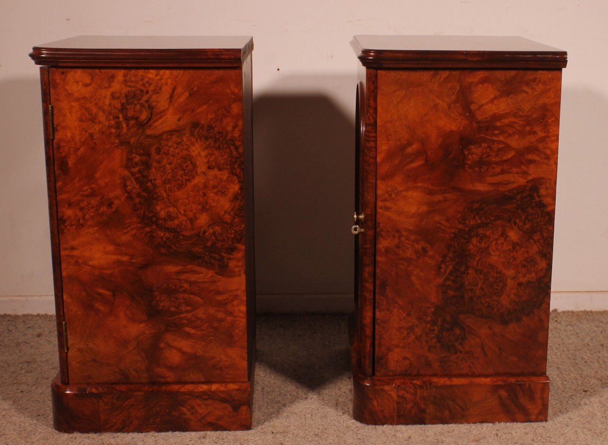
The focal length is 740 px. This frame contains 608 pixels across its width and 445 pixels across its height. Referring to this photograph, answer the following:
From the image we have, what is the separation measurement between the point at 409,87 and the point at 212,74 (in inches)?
17.1

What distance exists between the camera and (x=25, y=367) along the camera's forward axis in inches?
85.3

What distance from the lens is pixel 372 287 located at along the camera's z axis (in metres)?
1.74

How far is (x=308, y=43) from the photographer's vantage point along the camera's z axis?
240 cm

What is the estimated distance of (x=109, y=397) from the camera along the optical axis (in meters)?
1.75

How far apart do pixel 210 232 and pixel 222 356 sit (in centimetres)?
30

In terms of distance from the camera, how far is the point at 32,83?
95.2 inches

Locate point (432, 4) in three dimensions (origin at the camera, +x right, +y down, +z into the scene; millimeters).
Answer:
(417, -705, 2381)

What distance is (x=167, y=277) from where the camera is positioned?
1.70 m

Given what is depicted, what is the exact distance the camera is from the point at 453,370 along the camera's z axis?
5.84 feet

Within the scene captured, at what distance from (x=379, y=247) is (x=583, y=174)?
1147 mm

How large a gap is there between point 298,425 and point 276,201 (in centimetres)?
91

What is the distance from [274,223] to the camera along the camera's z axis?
255 centimetres

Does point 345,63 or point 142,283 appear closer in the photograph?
point 142,283

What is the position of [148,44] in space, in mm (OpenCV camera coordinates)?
(-370, -423, 1748)

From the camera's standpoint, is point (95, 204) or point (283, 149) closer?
point (95, 204)

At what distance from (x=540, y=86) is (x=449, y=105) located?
0.20 metres

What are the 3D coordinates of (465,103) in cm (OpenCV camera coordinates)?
(36, -26, 163)

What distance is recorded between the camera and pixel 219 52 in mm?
1578

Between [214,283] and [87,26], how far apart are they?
1.13 metres

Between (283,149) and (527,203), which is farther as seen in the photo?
(283,149)
